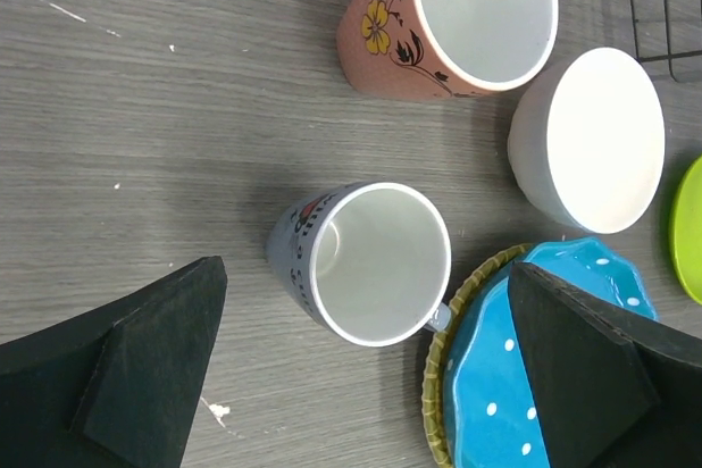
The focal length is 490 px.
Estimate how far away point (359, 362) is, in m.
0.300
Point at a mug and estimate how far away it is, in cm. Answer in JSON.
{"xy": [358, 244], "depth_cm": 26.3}
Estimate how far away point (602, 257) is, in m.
0.339
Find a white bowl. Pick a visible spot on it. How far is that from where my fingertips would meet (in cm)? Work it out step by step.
Where the fingertips would meet: at (363, 267), depth: about 14.9 cm
White bowl: at (585, 140), depth: about 33.9 cm
Forward = object depth - fingertip depth = 33.9 - 14.9 = 19.0 cm
Right of the fingertips: about 15.0 cm
Down from the fingertips: about -6.5 cm
Straight-line distance = sqrt(forward^2 + right^2 + down^2) = sqrt(19.0^2 + 15.0^2 + (-6.5)^2) = 25.1 cm
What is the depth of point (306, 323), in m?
0.282
